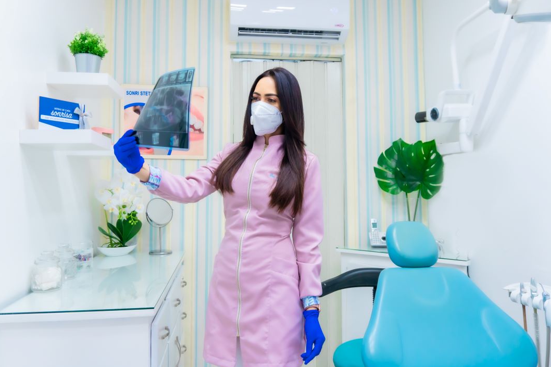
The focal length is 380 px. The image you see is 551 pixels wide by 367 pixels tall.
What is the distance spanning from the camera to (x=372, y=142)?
2799 millimetres

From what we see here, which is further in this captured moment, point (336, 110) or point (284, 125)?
point (336, 110)

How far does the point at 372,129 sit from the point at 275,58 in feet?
2.90

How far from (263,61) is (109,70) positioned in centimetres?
106

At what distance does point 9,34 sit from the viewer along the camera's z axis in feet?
4.32

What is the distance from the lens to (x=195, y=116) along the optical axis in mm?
2607

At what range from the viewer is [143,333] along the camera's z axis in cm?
121

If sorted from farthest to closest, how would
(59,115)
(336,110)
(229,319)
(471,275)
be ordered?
(336,110) → (471,275) → (59,115) → (229,319)

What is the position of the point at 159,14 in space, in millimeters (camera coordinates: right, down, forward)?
(-817, -1185, 2641)

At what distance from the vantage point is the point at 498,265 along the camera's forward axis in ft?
6.69

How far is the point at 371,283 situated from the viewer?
2068mm

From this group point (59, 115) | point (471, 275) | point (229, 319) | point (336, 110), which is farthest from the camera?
point (336, 110)

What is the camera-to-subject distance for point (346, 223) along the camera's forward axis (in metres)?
2.75

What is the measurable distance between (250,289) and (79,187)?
1.31 meters

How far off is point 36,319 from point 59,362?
0.50 ft

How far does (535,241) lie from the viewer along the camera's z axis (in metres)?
1.79

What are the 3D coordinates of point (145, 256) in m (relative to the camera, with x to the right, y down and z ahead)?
(-0.78, 0.44, 2.26)

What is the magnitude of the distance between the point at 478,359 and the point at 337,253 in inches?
54.7

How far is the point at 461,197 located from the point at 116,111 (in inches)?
92.1

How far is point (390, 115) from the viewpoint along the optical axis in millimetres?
2835

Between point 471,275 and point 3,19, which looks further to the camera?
point 471,275

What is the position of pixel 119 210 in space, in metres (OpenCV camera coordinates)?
(-0.90, 0.15, 2.16)

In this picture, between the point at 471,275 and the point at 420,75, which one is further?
the point at 420,75
